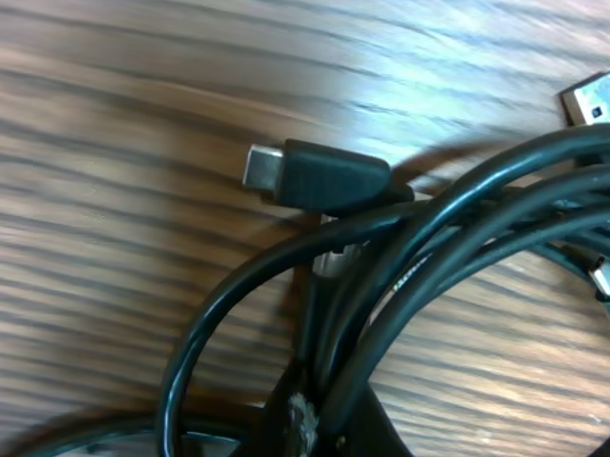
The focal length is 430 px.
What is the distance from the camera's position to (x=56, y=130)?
85mm

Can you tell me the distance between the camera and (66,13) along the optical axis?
0.08 meters

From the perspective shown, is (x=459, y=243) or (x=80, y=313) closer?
(x=459, y=243)

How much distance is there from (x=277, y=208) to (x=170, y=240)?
0.075 feet

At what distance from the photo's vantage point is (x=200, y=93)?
8.6 centimetres

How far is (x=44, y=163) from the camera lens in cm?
8.6

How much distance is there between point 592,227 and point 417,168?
35 mm

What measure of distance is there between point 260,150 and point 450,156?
41 millimetres

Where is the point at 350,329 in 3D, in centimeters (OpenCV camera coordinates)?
(0.8, 1.8, 7.8)

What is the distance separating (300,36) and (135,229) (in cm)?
5.1

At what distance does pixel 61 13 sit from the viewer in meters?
0.08

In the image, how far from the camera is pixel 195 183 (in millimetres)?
89

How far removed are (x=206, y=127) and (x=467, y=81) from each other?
2.16 inches

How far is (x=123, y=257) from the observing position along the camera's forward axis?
9.0 cm

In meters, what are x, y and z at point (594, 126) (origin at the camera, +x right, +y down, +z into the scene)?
(0.054, -0.019, 0.076)

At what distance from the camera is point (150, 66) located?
0.277ft

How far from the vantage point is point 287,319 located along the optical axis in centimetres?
9.5

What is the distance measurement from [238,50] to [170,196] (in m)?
0.03

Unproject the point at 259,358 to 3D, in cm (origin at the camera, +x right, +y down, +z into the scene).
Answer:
(-1.0, 2.9, 9.6)
